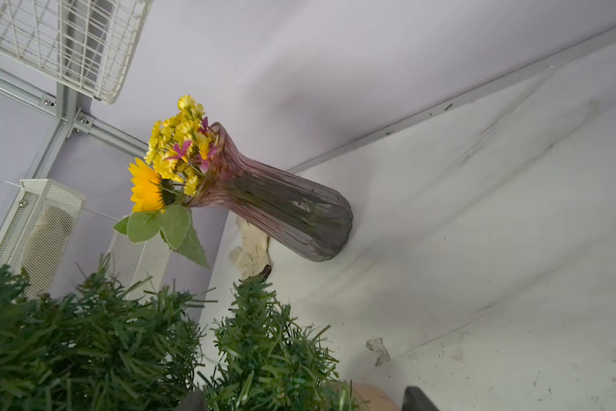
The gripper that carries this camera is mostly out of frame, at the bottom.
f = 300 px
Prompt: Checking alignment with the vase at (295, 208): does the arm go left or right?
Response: Left.

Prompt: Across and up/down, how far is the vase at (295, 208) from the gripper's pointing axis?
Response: Left: 1.0 cm, down: 5.9 cm.

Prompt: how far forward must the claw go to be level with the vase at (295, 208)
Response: 29.7 cm.

